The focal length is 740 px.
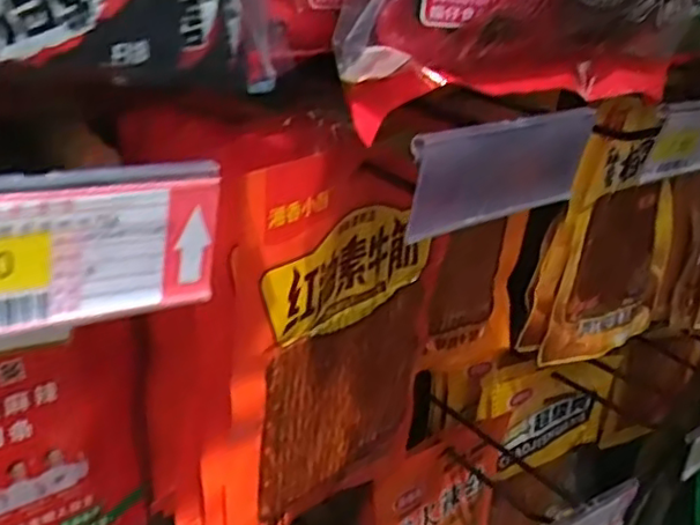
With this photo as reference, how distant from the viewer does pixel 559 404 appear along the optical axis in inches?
30.69

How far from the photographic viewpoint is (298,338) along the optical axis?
37.5 cm

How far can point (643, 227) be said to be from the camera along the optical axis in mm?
699

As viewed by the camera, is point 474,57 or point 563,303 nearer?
point 474,57

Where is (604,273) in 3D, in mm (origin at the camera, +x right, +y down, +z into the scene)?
(254, 11, 739)

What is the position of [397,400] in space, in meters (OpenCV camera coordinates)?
(0.032, 0.091, 0.489)

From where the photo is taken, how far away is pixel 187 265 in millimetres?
221

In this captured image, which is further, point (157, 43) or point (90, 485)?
point (90, 485)

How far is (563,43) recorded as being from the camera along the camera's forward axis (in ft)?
0.96

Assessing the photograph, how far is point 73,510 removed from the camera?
407 millimetres

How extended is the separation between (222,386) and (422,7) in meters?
0.20

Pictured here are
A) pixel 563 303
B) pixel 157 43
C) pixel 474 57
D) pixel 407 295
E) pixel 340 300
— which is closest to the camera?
pixel 157 43

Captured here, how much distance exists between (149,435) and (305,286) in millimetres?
163

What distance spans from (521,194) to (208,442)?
20.5cm

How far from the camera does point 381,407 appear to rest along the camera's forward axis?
0.47 meters

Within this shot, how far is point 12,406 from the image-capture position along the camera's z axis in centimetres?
36.7

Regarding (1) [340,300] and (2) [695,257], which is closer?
(1) [340,300]

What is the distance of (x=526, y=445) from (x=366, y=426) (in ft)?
1.27

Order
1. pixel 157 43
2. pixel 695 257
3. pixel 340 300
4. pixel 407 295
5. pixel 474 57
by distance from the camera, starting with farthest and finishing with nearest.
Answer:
1. pixel 695 257
2. pixel 407 295
3. pixel 340 300
4. pixel 474 57
5. pixel 157 43

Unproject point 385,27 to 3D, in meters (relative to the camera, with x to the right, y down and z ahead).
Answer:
(0.013, -0.086, 0.272)

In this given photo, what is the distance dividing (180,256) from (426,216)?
4.15 inches

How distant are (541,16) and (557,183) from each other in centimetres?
8.9

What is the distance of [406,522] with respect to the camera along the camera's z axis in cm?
62.6
